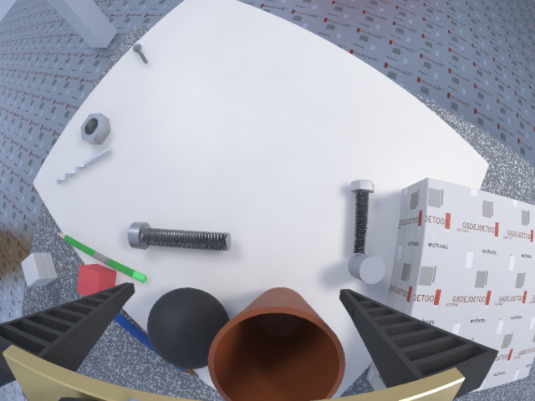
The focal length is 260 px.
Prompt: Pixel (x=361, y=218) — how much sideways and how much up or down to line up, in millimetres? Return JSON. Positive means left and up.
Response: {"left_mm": -97, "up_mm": 21}

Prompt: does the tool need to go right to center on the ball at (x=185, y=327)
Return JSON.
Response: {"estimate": false}

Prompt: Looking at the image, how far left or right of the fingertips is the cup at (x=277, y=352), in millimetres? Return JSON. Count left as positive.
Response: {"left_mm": -26}

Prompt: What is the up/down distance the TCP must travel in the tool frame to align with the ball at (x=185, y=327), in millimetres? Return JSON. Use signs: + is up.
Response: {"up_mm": -40}

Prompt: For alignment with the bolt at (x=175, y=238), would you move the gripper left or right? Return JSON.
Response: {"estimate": "left"}

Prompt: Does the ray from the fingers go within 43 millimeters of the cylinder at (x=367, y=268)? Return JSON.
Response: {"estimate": false}

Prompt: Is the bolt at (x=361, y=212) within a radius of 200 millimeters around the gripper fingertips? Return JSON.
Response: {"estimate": true}

